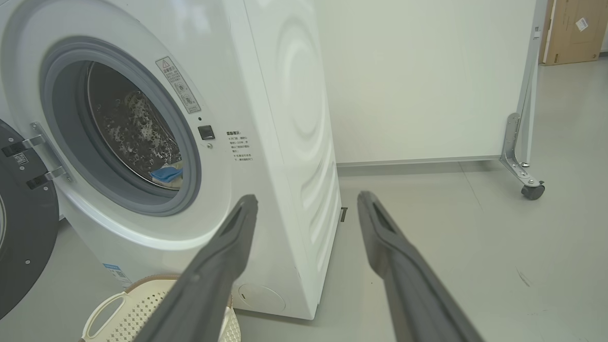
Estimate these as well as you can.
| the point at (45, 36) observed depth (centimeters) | 35.2 |
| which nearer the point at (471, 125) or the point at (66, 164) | point at (66, 164) |
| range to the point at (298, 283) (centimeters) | 47.3 |
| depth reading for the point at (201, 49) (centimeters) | 29.0 |
